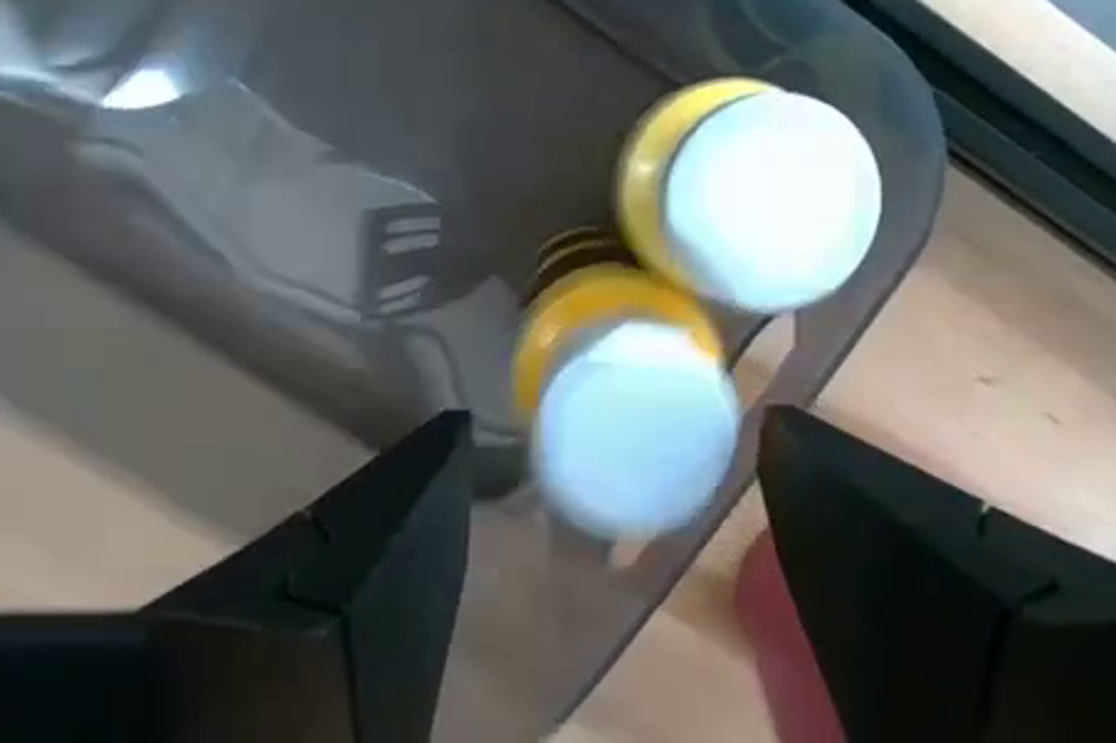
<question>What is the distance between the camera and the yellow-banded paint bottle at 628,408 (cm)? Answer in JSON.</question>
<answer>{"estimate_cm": 10.5}</answer>
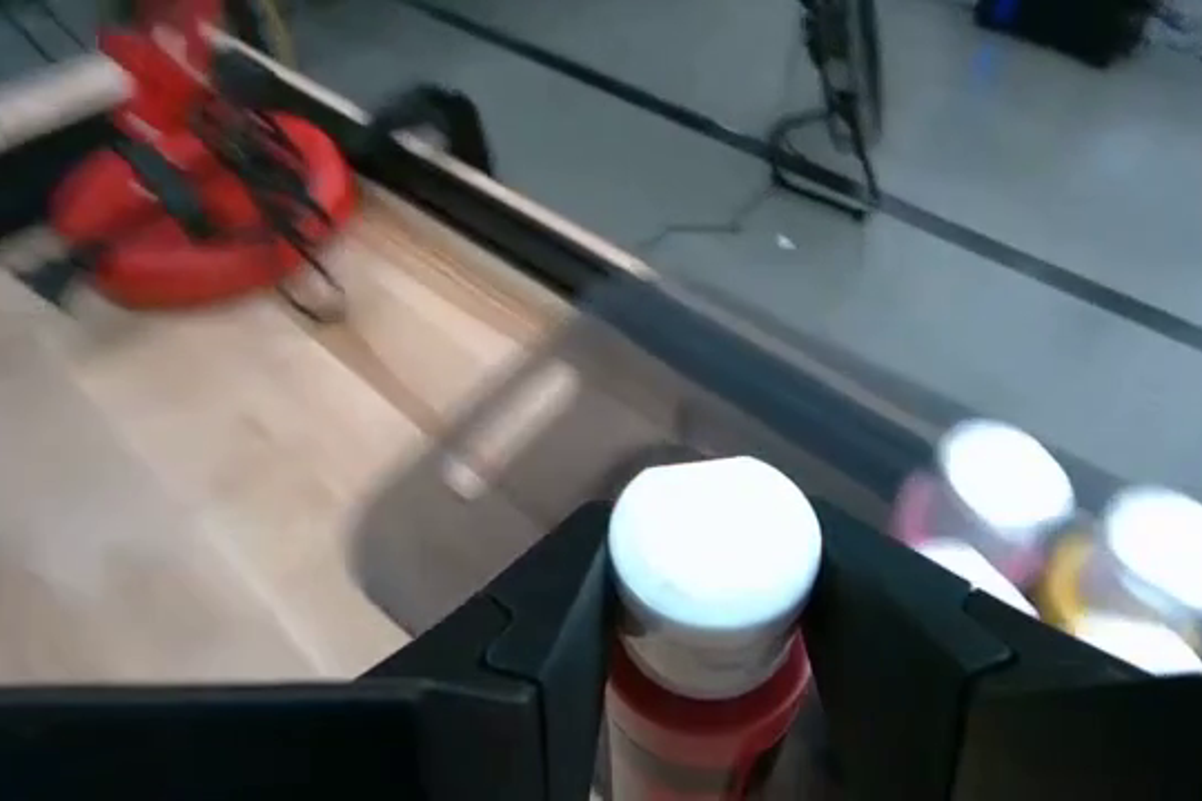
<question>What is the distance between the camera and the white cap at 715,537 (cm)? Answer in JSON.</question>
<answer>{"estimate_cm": 8.8}</answer>
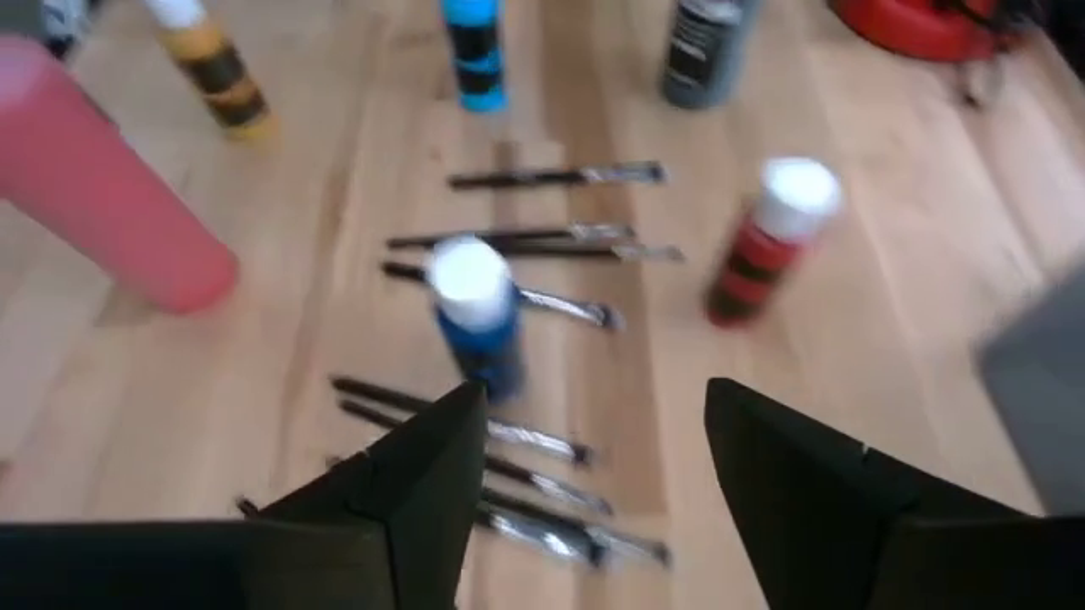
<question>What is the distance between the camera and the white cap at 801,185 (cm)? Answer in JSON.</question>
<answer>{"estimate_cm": 21.1}</answer>
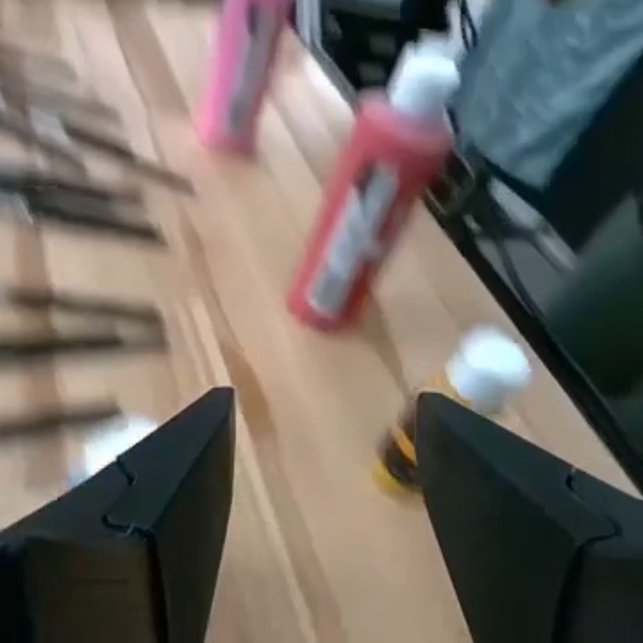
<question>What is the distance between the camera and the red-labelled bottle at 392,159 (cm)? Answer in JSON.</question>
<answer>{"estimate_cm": 28.2}</answer>
